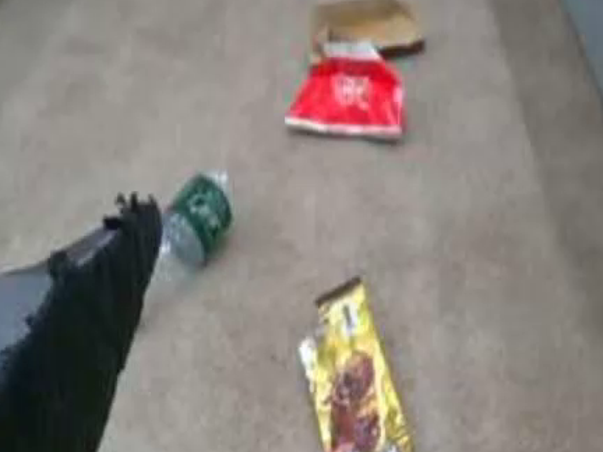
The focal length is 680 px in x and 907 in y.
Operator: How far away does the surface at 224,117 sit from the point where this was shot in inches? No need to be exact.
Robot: 40 inches.
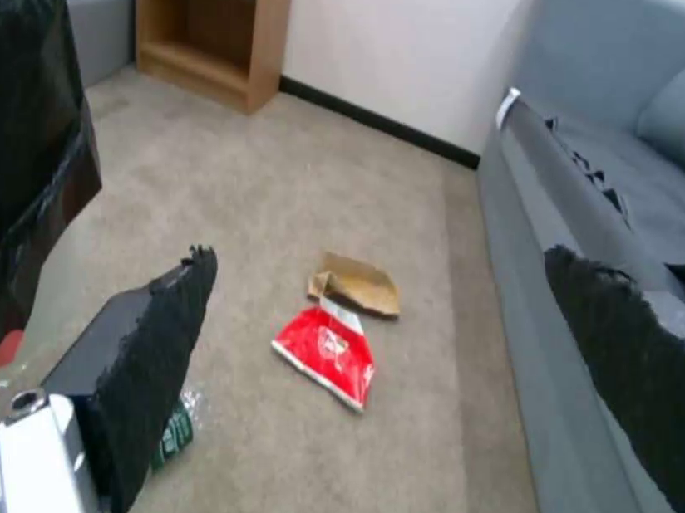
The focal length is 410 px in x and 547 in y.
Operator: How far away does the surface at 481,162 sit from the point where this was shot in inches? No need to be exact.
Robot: 59 inches.
